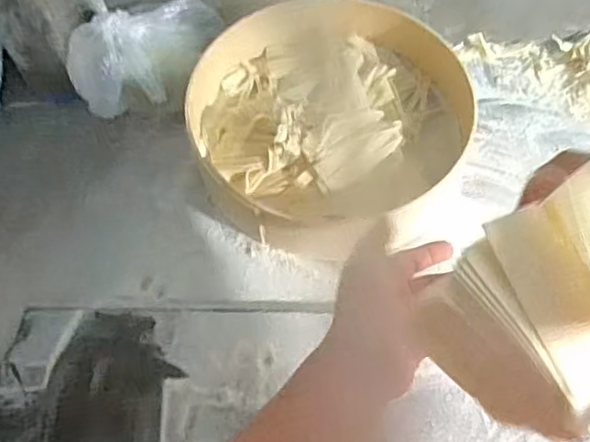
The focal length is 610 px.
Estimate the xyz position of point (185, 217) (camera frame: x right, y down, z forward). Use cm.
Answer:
(-11.2, -0.4, 64.7)

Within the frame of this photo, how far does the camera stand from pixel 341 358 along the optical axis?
366 millimetres

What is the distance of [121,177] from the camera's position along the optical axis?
666 millimetres

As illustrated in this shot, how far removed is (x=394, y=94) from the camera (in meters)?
0.675

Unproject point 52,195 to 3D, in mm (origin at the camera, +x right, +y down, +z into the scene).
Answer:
(-245, -26, 652)

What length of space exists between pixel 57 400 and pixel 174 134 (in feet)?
0.983

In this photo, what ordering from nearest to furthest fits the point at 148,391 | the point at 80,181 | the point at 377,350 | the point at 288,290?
1. the point at 377,350
2. the point at 148,391
3. the point at 288,290
4. the point at 80,181

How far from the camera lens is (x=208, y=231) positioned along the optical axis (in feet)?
2.070

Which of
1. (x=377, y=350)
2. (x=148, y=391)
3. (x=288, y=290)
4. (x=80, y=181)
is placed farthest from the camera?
(x=80, y=181)

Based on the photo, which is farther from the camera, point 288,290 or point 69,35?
point 69,35

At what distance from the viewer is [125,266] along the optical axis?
0.613 m

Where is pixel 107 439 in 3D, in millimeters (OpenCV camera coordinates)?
(-149, 176, 504)

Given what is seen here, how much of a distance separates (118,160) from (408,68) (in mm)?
344

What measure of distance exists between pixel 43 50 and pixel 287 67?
258 millimetres

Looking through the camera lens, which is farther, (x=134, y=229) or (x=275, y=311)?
(x=134, y=229)

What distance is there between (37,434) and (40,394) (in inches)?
1.27

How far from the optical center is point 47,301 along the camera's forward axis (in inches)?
22.96

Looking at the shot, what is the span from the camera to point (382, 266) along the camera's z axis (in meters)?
0.402

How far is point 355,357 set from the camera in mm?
370

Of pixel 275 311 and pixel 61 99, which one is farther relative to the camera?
pixel 61 99

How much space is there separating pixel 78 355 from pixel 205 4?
409 millimetres

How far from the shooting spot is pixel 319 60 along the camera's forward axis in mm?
720

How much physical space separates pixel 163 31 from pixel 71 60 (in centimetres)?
10.3
